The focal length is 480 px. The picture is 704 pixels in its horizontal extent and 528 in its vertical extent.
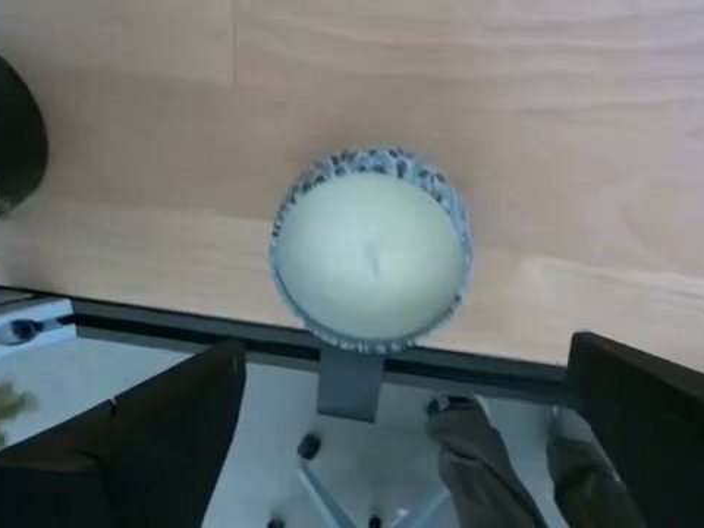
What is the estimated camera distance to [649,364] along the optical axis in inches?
3.31

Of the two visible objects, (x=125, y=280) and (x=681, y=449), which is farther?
(x=125, y=280)

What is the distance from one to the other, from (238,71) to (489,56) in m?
0.085

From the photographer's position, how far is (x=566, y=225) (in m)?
0.168

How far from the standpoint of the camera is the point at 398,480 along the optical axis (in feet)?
0.749

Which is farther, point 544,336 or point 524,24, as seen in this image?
point 544,336

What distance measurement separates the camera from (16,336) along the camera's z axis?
198 mm

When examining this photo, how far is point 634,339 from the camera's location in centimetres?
18.0

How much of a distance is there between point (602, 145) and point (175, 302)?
0.179 metres

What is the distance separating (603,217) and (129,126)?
0.582 ft

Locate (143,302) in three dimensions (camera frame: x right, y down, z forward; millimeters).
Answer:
(-94, 17, 214)

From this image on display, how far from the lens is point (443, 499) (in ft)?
0.744

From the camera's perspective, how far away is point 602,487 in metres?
0.199

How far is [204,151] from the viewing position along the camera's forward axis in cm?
18.1

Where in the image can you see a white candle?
(371,264)

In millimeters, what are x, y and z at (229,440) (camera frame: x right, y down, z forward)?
(-25, 36, 98)

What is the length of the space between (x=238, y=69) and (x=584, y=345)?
14.0cm

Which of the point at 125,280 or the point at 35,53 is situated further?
the point at 125,280
